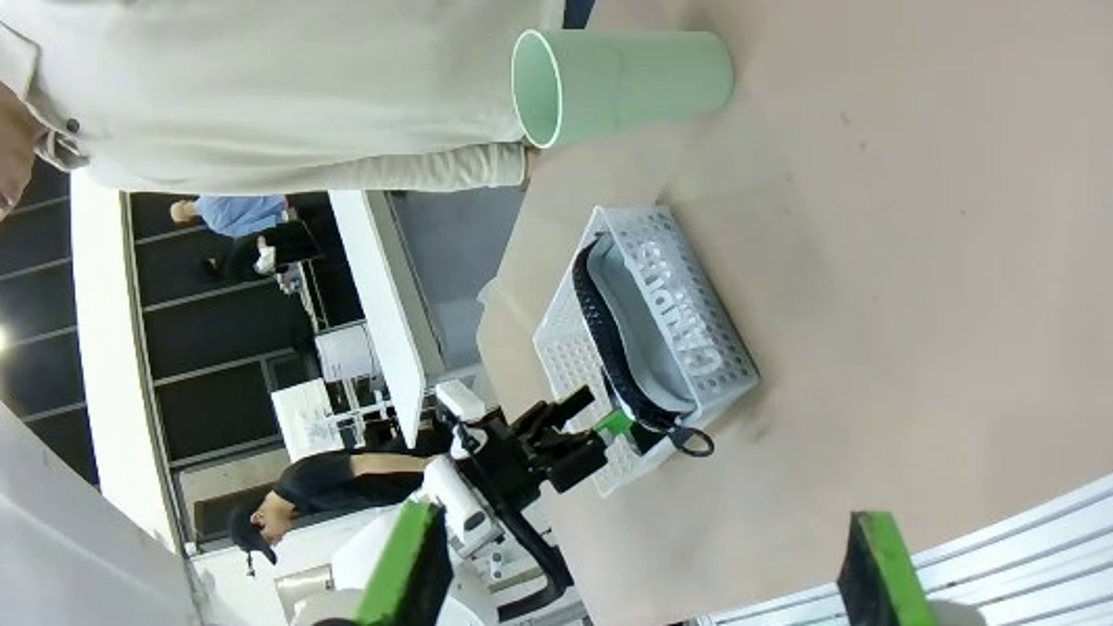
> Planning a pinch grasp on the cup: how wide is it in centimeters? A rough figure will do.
7
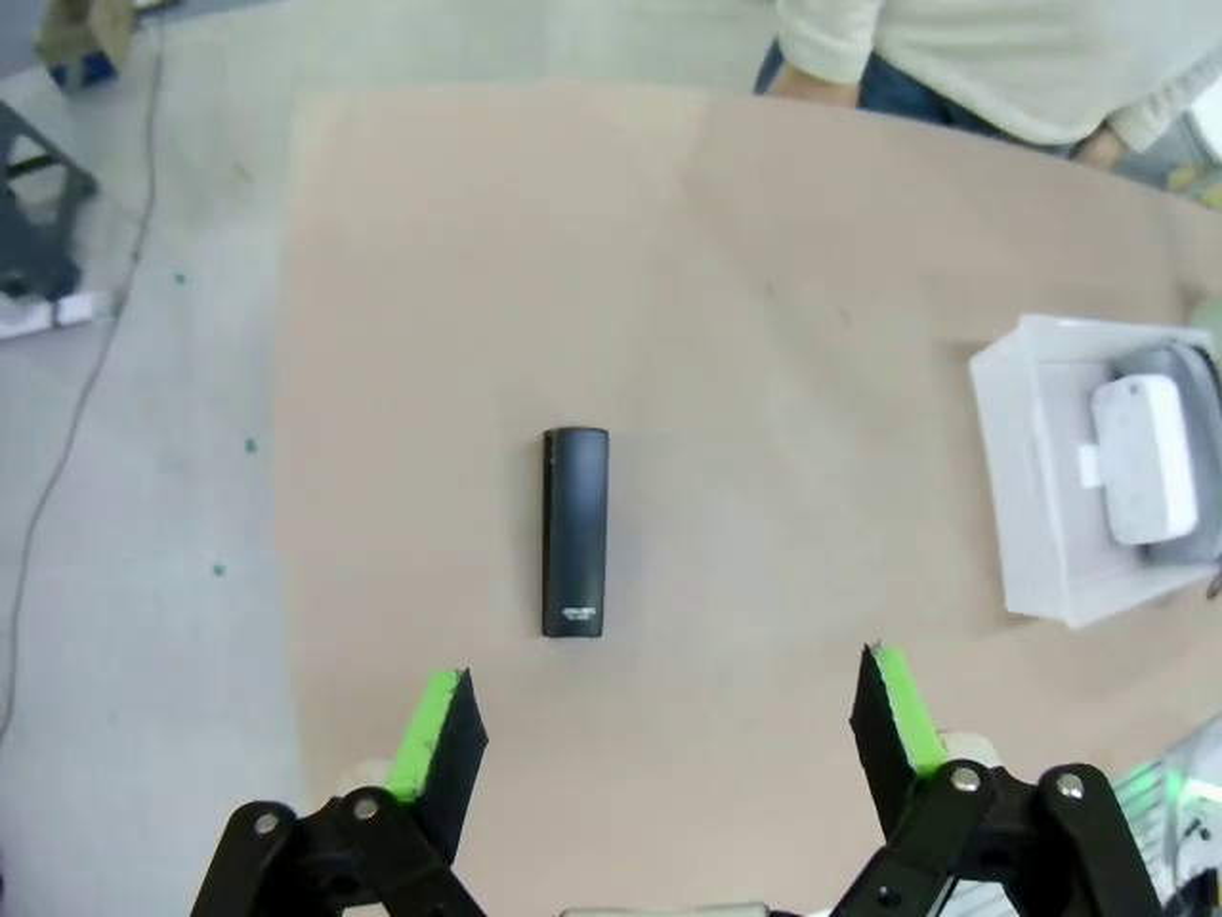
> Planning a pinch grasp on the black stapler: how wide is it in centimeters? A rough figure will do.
3
